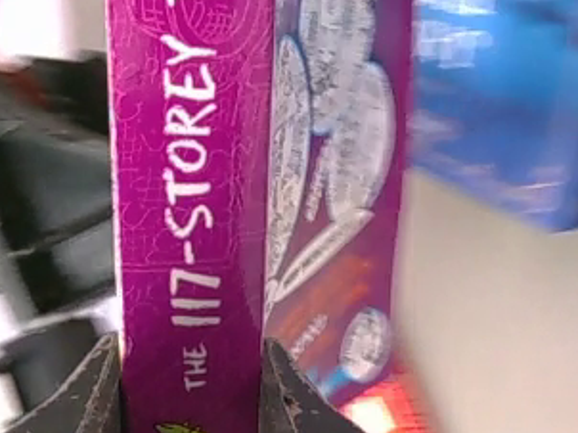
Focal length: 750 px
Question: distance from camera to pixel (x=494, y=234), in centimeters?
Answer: Looks like 31.5 centimeters.

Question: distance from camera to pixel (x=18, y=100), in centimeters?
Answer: Looks like 23.1 centimeters.

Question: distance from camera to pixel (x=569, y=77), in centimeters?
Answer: Looks like 24.3 centimeters.

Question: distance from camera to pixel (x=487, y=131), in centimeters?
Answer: Looks like 27.4 centimeters.

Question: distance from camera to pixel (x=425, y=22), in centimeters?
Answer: Looks like 28.6 centimeters.

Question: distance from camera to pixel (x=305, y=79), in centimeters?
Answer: Looks like 16.1 centimeters.

